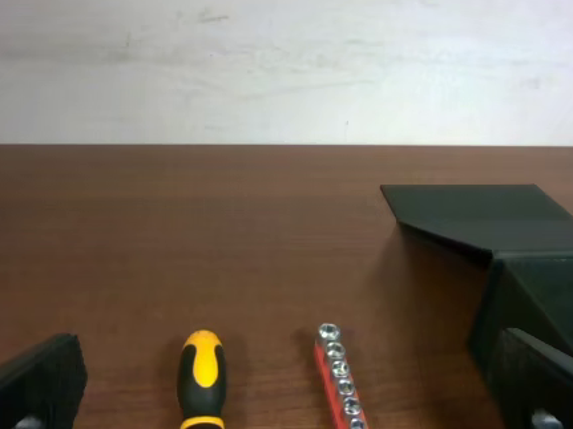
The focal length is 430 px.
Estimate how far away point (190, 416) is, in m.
0.235
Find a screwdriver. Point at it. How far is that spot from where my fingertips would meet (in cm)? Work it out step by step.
Where the fingertips would meet: at (286, 354), depth: about 9.5 cm
Screwdriver: at (202, 377), depth: about 25.0 cm
Ahead = object depth - fingertip depth = 25.0 - 9.5 = 15.5 cm
Right of the fingertips: about -5.0 cm
Down from the fingertips: about 6.9 cm
Distance = sqrt(ahead^2 + right^2 + down^2) = sqrt(15.5^2 + (-5.0)^2 + 6.9^2) = 17.7 cm
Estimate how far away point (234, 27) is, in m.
0.537
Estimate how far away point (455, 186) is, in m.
0.536
